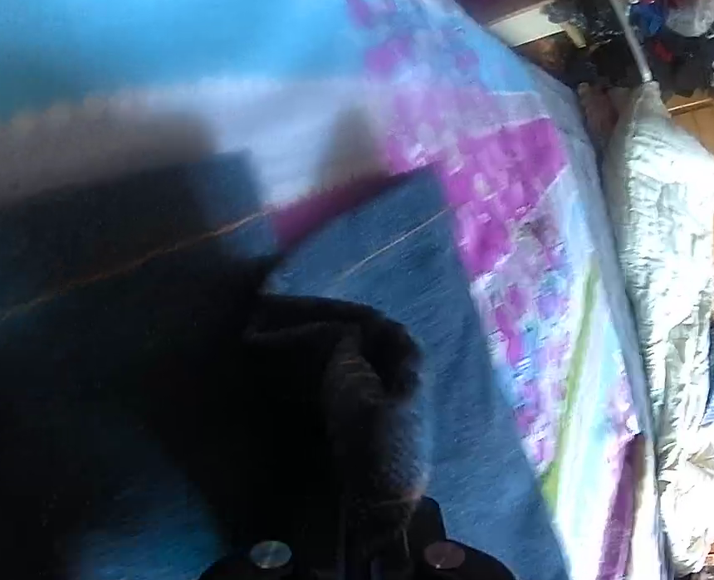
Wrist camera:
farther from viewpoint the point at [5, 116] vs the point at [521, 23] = point at [521, 23]
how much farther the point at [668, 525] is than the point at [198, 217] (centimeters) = 91.8
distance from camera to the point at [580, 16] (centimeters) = 99.2
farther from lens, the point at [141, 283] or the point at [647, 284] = point at [647, 284]
